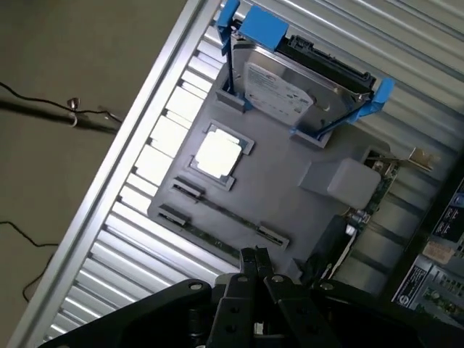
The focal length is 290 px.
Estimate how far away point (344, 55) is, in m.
0.33
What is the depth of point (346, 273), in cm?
33.8
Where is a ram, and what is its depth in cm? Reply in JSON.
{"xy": [229, 212], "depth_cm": 32.9}
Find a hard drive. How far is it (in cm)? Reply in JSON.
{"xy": [301, 90], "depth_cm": 20.7}
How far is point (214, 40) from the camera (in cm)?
33.8
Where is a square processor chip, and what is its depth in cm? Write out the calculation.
Position in the image: (217, 154)
Opposite edges: (207, 173), (228, 134)
Span in pixels = √((228 - 207)² + (173 - 134)²) = 44 px
Physical span ≈ 4.9 cm
Depth = focal length × physical span / span in pixels = 290 × 4.9 / 44 = 32.3 cm
